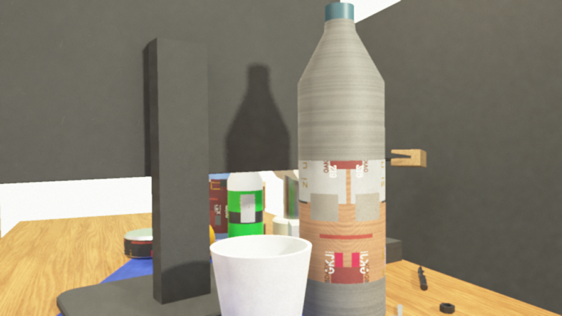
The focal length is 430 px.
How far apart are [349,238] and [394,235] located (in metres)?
0.81

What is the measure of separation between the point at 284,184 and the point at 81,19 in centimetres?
47.8

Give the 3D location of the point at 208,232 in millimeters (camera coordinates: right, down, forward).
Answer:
(-79, 81, 463)

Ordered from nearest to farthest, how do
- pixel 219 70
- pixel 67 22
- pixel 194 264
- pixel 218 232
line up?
pixel 67 22, pixel 194 264, pixel 219 70, pixel 218 232

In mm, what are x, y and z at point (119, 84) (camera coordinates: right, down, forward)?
(-163, -74, 432)

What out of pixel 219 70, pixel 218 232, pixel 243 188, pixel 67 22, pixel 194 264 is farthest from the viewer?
pixel 218 232

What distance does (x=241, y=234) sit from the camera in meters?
0.71

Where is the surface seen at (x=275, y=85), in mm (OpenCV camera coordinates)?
(-8, -93, 545)

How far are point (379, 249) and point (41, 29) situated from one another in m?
0.38

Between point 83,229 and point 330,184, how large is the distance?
0.71 metres

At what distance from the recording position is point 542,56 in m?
0.77

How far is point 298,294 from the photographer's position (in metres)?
0.34

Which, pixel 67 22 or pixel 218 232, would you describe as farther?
pixel 218 232

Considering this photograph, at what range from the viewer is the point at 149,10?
449 mm

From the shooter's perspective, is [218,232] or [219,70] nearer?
[219,70]

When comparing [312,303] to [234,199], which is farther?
[234,199]

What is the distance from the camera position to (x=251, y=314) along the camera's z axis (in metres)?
0.33

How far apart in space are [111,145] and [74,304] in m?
0.17

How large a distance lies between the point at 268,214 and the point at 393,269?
1.759ft

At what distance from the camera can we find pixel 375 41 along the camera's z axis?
4.010 feet

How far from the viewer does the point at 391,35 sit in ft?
3.79

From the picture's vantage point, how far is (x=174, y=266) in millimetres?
441

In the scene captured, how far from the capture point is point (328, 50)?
0.41 m
